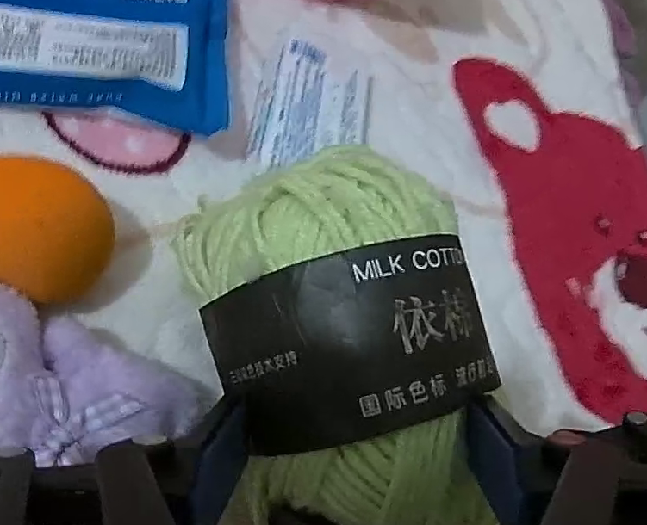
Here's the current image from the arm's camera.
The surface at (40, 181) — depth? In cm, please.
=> I'd say 16.7 centimetres.
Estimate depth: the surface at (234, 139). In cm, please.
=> The surface at (234, 139) sits about 24.3 centimetres away.
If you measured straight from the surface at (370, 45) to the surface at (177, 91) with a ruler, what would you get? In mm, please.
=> ~128 millimetres
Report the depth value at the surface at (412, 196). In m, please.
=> Its depth is about 0.159 metres.
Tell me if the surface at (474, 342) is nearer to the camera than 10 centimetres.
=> No.
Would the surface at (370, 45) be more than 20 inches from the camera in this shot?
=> No.
